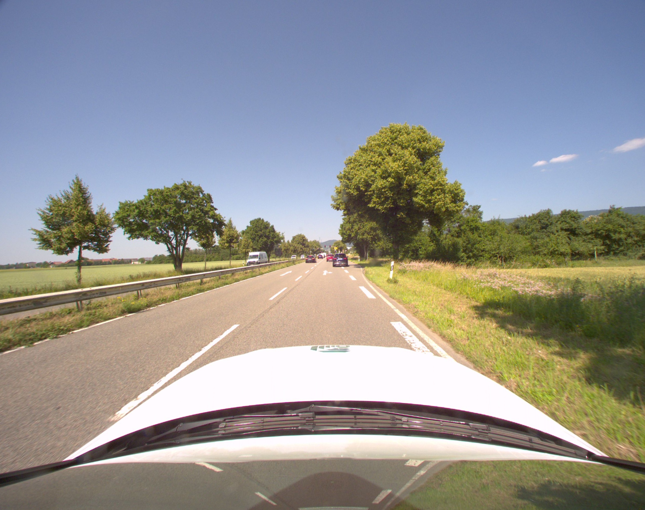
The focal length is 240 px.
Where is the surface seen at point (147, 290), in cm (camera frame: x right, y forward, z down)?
(-715, 959, 146)

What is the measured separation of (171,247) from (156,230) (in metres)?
3.61

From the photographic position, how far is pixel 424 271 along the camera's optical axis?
539 inches

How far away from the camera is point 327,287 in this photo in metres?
10.9

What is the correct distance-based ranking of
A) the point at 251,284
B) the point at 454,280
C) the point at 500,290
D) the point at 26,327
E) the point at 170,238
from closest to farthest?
the point at 26,327 → the point at 500,290 → the point at 454,280 → the point at 251,284 → the point at 170,238

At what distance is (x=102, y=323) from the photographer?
583 centimetres

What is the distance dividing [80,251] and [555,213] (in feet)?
198

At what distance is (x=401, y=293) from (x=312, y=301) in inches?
131

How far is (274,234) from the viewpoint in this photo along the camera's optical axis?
7227cm

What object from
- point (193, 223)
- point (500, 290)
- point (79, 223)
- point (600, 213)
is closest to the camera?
point (500, 290)

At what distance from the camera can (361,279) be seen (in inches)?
568

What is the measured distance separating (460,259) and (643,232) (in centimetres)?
3068

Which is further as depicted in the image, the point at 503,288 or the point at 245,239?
the point at 245,239

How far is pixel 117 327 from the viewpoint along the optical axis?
5.45m

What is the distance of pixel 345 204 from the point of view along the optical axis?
23.9m

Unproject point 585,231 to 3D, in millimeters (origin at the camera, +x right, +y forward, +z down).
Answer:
(37703, 35144, -3112)

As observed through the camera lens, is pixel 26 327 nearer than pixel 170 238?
Yes

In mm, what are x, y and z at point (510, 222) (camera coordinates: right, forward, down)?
(32027, 41998, -5299)

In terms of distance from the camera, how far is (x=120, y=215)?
26739 millimetres

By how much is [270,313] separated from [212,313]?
1.66 metres

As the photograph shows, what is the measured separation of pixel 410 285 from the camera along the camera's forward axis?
36.4 ft

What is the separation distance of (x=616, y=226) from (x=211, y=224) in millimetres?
55814

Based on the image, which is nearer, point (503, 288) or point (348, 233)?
point (503, 288)
